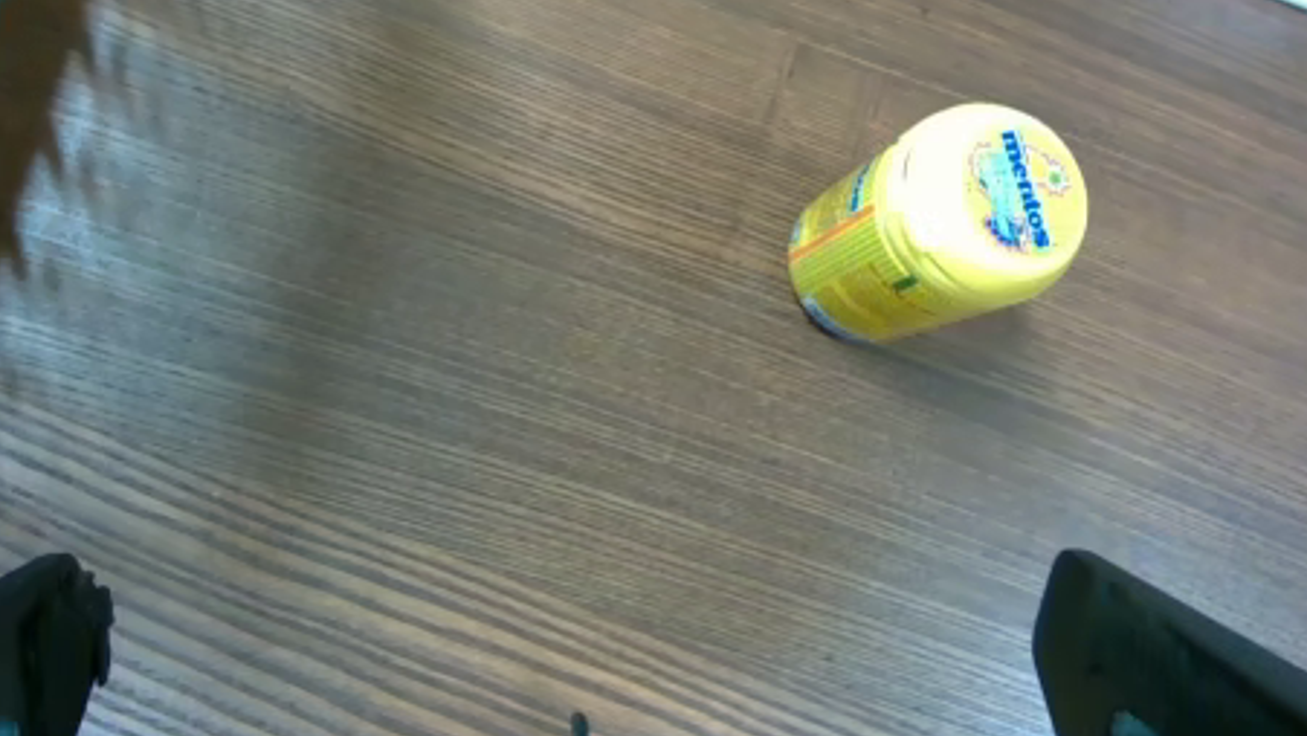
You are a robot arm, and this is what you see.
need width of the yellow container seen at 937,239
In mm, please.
51
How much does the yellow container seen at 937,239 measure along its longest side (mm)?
96
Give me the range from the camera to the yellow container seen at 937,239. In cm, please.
24.8
